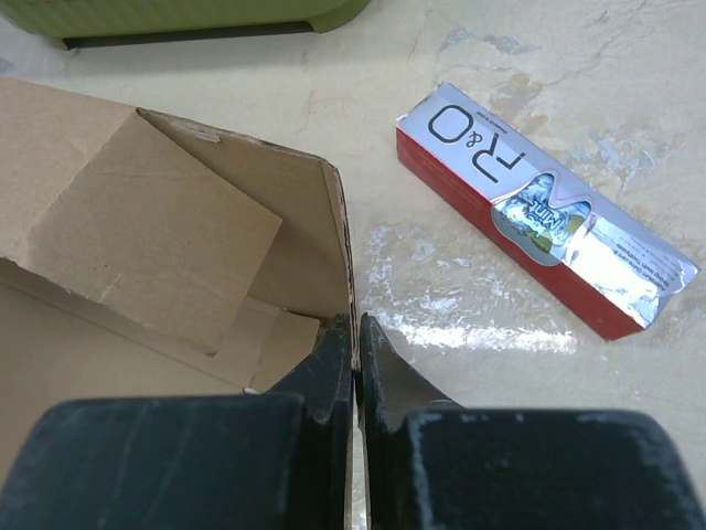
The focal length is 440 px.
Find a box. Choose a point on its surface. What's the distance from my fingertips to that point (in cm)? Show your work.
Where the fingertips would meet: pixel (357, 324), depth ~ 14.9 cm
Box: pixel (611, 271), depth ~ 22.9 cm
Ahead = object depth - fingertip depth = 22.9 - 14.9 = 8.0 cm
Right of the fingertips ~ 13.5 cm
Down from the fingertips ~ -1.8 cm
Total distance = sqrt(ahead**2 + right**2 + down**2) = sqrt(8.0**2 + 13.5**2 + (-1.8)**2) = 15.8 cm
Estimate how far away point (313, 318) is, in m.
0.275
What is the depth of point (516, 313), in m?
0.273
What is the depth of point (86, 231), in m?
0.119
